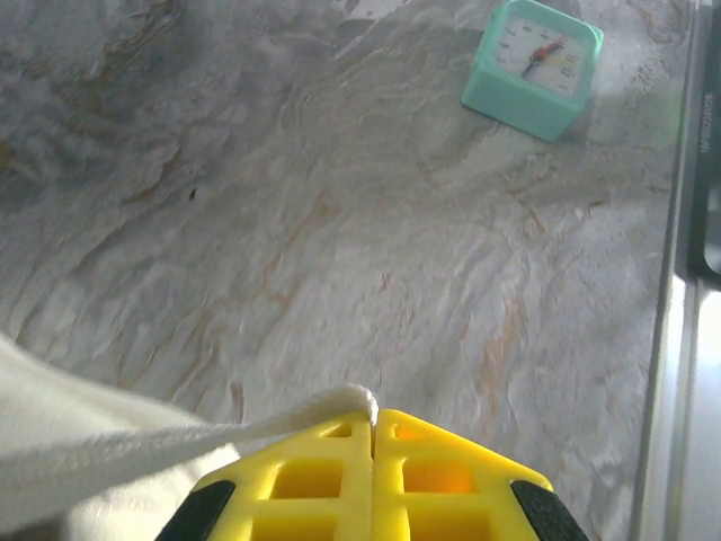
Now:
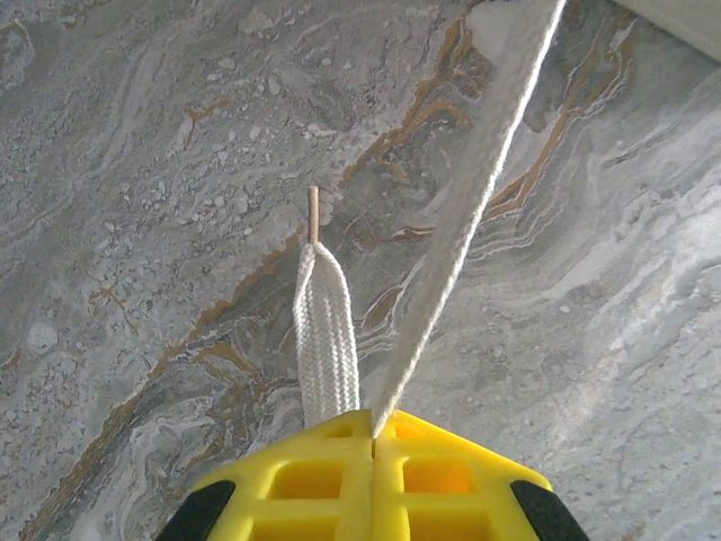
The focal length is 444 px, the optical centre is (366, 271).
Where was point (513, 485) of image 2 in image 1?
on the gripper
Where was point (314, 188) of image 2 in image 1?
out of view
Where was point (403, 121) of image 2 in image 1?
out of view
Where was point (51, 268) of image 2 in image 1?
out of view
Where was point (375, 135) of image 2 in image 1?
out of view
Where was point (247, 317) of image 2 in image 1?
out of view
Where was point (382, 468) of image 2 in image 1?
on the gripper
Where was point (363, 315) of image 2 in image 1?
out of view
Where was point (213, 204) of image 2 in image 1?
out of view
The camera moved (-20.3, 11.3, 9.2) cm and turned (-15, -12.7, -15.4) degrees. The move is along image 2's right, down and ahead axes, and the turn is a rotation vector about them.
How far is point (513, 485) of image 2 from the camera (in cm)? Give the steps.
Same point in image 1: it moves with the camera, so can't triangulate
Estimated depth ≈ 6.2 cm
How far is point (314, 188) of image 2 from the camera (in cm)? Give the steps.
Same point in image 1: out of view, so can't triangulate
Estimated depth ≈ 14.0 cm
